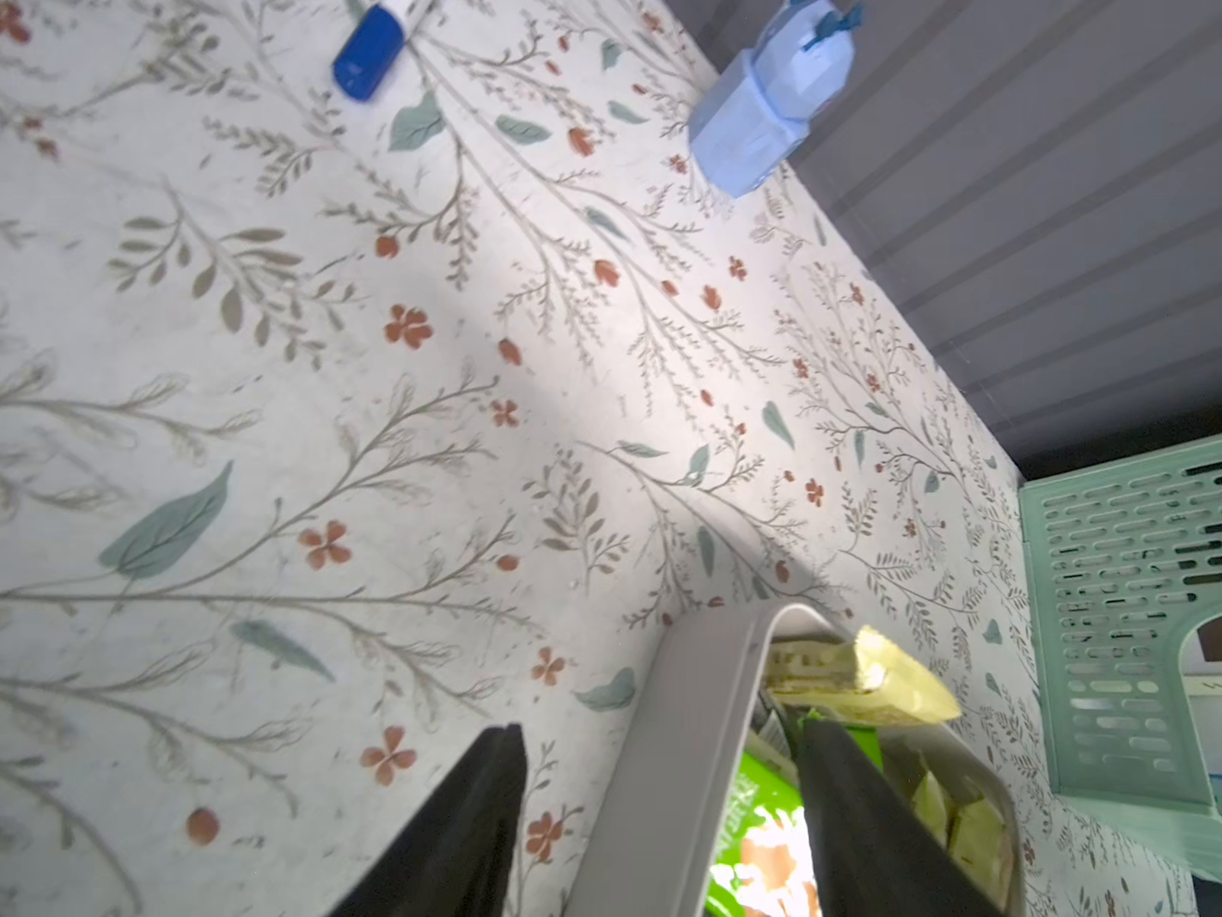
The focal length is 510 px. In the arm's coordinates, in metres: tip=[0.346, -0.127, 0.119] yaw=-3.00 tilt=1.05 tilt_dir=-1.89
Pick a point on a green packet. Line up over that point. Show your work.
Green packet: pixel (760, 870)
Spot straight below the gripper: (466, 731)
Error right in the picture: about 0.098 m
Error up in the picture: about -0.042 m
Picture right, in the arm's axes = (cos(yaw), sin(yaw)) = (cos(-3.00), sin(-3.00)) = (-0.990, -0.141)
Picture up, in the arm's axes = (-sin(yaw), cos(yaw)) = (0.141, -0.990)
Move = error right * picture right + error up * picture up = 0.098 * (-0.990, -0.141) + (-0.042) * (0.141, -0.990) = (-0.103, 0.028) m
Target = tip + move = (0.346, -0.127) + (-0.103, 0.028) = (0.243, -0.099) m
Distance to move = sqrt((-0.103)^2 + 0.028^2) = 0.107 m
Lined up to begin with (within 0.02 m)? 0.107 >= 0.02, so no
